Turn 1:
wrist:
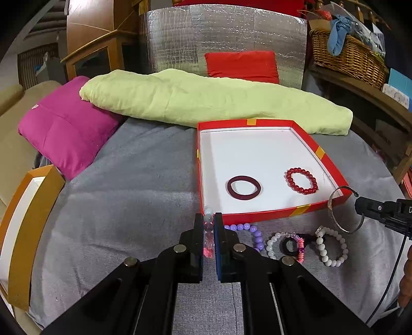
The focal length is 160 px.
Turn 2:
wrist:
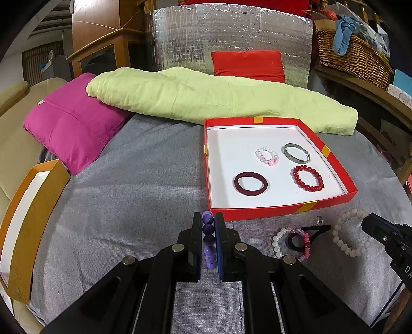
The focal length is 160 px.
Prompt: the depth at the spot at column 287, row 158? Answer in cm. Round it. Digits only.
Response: 29

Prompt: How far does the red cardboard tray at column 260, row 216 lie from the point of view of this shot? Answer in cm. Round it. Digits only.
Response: 20

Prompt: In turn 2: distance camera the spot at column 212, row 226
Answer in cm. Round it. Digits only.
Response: 12

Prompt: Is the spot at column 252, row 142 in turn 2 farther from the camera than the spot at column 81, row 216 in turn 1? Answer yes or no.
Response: Yes

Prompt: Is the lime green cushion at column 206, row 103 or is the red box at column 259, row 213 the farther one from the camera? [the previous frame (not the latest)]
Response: lime green cushion

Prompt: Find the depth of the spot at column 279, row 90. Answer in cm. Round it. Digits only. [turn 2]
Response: 41

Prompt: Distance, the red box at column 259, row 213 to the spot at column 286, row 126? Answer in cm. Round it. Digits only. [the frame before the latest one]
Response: 31

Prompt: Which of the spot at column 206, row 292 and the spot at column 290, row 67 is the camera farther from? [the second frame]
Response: spot at column 290, row 67

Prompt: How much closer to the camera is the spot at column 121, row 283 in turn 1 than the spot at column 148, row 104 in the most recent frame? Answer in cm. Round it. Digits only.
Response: 30

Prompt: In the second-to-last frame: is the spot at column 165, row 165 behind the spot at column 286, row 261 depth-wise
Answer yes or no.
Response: Yes

